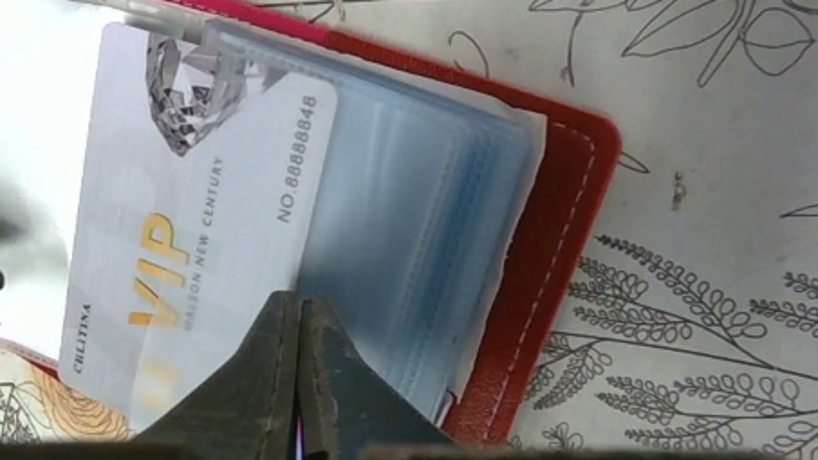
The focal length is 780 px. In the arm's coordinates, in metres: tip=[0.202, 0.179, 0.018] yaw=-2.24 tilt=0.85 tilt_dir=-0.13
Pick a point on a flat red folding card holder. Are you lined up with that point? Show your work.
Flat red folding card holder: at (571, 228)
Spot straight below the gripper: (337, 296)
Offset right in the picture: about 0.046 m
Offset up in the picture: about 0.019 m
Picture right, in the arm's axes = (cos(yaw), sin(yaw)) = (cos(-2.24), sin(-2.24)) = (-0.620, -0.784)
Picture up, in the arm's axes = (-sin(yaw), cos(yaw)) = (0.784, -0.620)
Move = offset right * picture right + offset up * picture up = 0.046 * (-0.620, -0.784) + 0.019 * (0.784, -0.620) = (-0.014, -0.048) m
Target = tip + move = (0.202, 0.179) + (-0.014, -0.048) = (0.188, 0.131) m
Length of the move = sqrt((-0.014)^2 + (-0.048)^2) = 0.050 m
Lined up (within 0.02 m)? 0.050 >= 0.02, so no
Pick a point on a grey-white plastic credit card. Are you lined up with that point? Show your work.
Grey-white plastic credit card: at (201, 210)
Spot straight below the gripper: (337, 296)
Offset right in the picture: about -0.023 m
Offset up in the picture: about 0.018 m
Picture right, in the arm's axes = (cos(yaw), sin(yaw)) = (cos(-2.24), sin(-2.24)) = (-0.620, -0.784)
Picture up, in the arm's axes = (-sin(yaw), cos(yaw)) = (0.784, -0.620)
Move = offset right * picture right + offset up * picture up = -0.023 * (-0.620, -0.784) + 0.018 * (0.784, -0.620) = (0.028, 0.007) m
Target = tip + move = (0.202, 0.179) + (0.028, 0.007) = (0.230, 0.186) m
Length of the move = sqrt(0.028^2 + 0.007^2) = 0.029 m
Lined up (within 0.02 m)? 0.029 >= 0.02, so no
